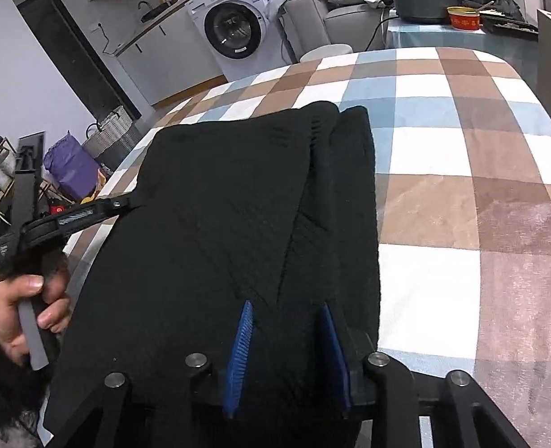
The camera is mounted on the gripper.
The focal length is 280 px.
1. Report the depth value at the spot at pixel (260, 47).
1.784 metres
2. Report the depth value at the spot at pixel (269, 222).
0.183 metres
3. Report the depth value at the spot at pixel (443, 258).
0.145 metres
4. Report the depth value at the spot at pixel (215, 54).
1.967 metres
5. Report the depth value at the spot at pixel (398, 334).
0.128 metres
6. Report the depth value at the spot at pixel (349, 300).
0.136 metres
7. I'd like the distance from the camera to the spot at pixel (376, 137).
0.245 metres
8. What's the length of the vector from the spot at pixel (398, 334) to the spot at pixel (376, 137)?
0.187 metres
